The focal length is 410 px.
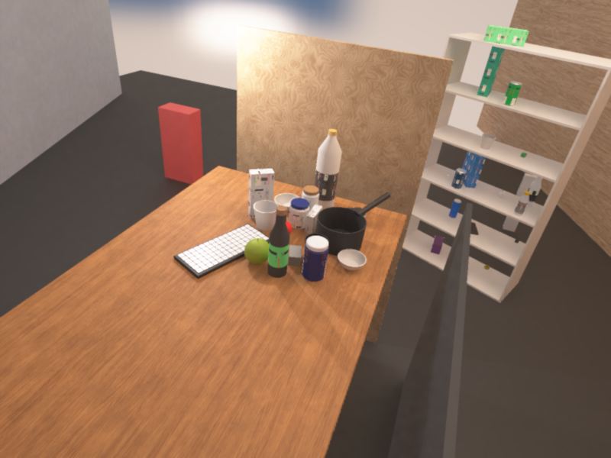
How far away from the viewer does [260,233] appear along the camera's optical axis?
1.430 metres

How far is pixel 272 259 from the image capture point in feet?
4.047

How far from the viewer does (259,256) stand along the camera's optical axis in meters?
1.271

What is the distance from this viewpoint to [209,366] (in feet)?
3.208

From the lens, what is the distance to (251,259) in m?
1.280

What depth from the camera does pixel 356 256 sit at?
1.372 meters

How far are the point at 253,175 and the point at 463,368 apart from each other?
5.298 ft

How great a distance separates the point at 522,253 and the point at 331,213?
5.288 ft

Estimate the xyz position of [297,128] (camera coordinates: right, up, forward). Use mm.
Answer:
(-36, 452, 1861)

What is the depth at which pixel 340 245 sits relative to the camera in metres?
1.364

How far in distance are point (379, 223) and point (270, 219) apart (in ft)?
1.412

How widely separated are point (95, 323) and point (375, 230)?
38.08 inches

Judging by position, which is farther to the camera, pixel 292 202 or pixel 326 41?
pixel 326 41

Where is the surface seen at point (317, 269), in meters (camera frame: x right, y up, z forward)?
(0.035, -0.119, 1.233)

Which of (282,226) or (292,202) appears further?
(292,202)

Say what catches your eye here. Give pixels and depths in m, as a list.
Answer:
- box (295,256): 1.309 m
- bowl (351,259): 1.373 m
- cup (263,217): 1.436 m
- keyboard (218,251): 1.322 m

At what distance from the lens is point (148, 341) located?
1021 mm
